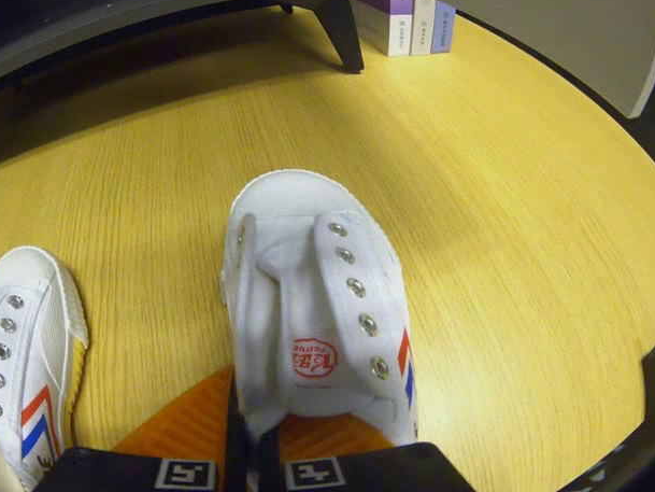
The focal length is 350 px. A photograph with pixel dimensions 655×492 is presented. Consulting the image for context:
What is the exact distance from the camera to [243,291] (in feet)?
0.427

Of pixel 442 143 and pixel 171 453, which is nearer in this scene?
pixel 171 453

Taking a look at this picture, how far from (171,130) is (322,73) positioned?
0.539 feet

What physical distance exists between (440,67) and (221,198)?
30.3 centimetres

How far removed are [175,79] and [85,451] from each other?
1.243 ft

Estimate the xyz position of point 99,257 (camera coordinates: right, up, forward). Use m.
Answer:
(-0.150, -0.012, 0.192)

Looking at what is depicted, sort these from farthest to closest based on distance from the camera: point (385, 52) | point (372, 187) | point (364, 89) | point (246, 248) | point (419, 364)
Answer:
point (385, 52), point (364, 89), point (372, 187), point (419, 364), point (246, 248)

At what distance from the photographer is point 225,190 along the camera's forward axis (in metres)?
0.225

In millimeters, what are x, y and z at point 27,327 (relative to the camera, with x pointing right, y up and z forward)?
(-143, -52, 117)

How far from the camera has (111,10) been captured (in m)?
0.165

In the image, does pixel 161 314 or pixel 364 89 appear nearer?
pixel 161 314

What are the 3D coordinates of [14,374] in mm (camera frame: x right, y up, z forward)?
(-133, -73, 95)

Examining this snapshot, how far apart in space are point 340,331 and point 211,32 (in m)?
0.477

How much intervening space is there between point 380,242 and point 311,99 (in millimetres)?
197

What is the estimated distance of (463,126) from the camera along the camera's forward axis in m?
0.272

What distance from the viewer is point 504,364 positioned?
6.77 inches

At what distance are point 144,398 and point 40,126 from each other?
0.361 metres

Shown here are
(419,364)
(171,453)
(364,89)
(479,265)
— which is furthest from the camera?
(364,89)

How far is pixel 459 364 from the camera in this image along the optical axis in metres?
0.172

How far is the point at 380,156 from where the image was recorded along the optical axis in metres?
0.248

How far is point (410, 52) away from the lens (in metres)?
0.339

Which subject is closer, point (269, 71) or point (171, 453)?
point (171, 453)

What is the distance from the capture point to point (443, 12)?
30.1 cm
